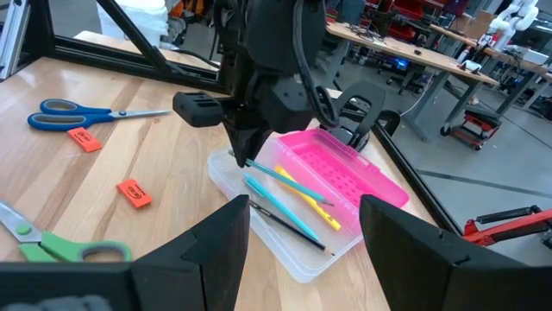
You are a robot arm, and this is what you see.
Measuring x from the photo's centre, increasing to the left, is the green scissors's horizontal error positive or negative? Format: JSON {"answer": "positive"}
A puck slides from the green scissors horizontally toward the right border of the image. Will it go over the image's central vertical line? Format: JSON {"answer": "yes"}
